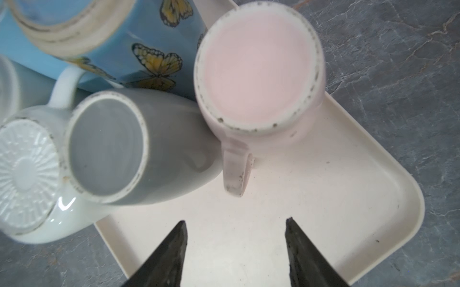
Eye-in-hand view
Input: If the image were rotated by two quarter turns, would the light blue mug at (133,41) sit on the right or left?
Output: right
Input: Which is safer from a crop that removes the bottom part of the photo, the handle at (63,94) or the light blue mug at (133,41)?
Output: the light blue mug
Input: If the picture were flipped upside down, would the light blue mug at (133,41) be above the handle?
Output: no
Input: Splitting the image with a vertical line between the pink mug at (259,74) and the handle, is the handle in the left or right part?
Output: left
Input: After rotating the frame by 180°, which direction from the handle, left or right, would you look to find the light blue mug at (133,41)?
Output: left
